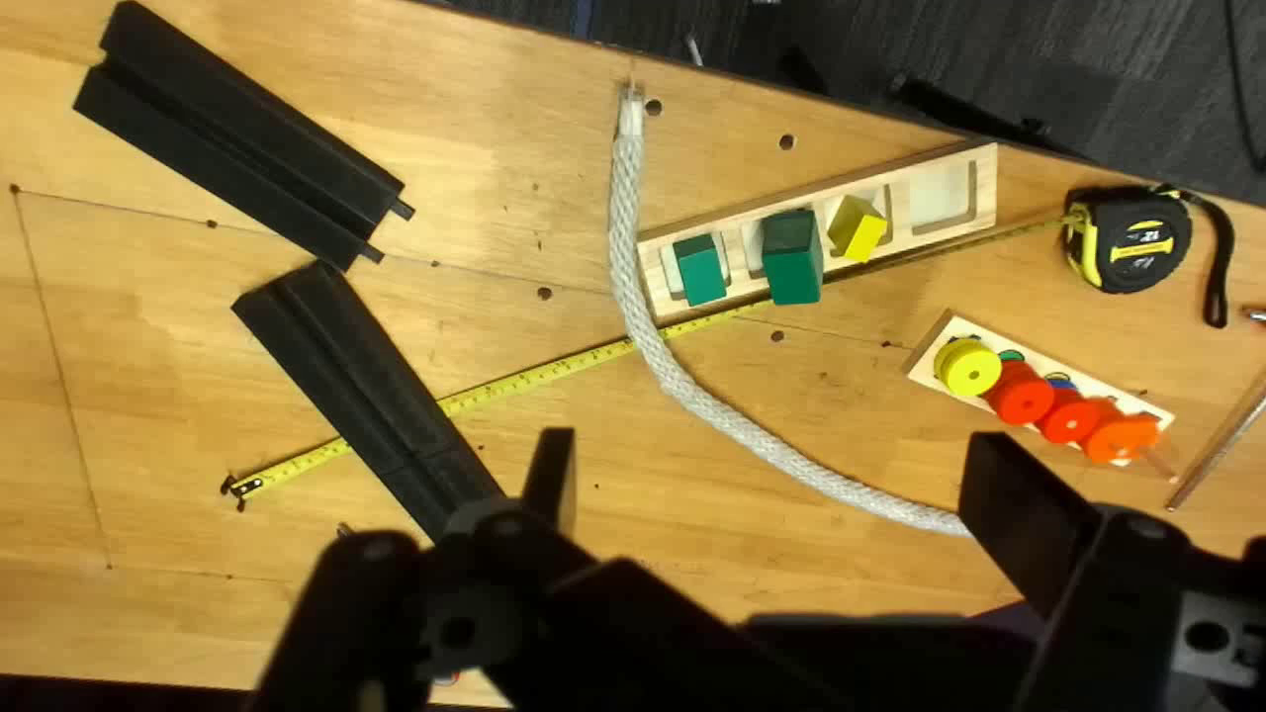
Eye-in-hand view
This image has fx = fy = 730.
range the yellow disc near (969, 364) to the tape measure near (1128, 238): 11.5 centimeters
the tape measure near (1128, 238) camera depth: 42.7 centimeters
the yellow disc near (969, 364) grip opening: 4.2 centimeters
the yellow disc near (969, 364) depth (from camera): 48.5 centimeters
